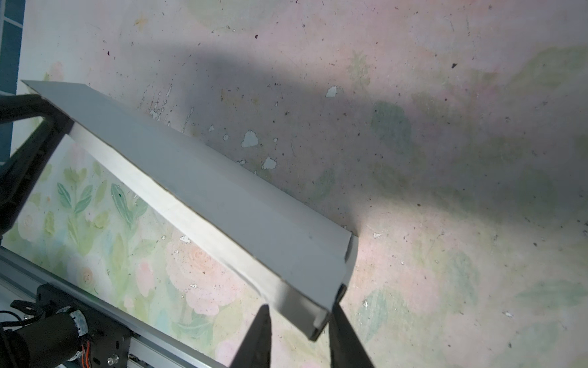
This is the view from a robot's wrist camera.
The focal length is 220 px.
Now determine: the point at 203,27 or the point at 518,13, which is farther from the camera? The point at 203,27
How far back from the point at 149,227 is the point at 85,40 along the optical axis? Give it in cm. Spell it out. Five centimetres
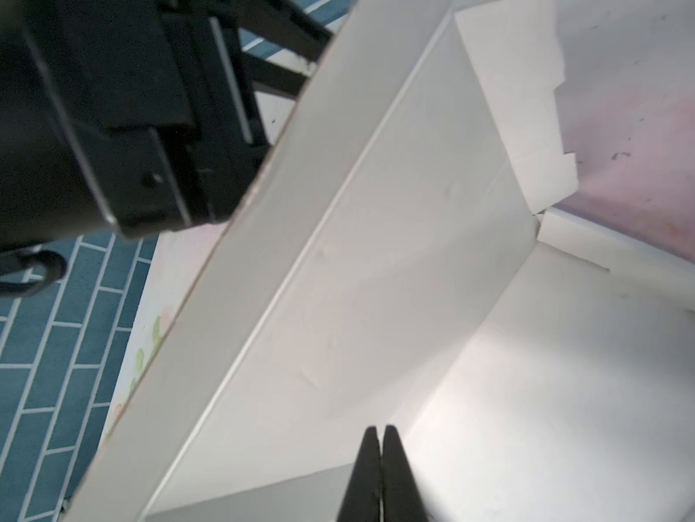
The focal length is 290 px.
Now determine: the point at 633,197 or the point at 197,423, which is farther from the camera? The point at 633,197
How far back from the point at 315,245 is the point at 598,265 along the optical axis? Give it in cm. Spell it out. Eight centimetres
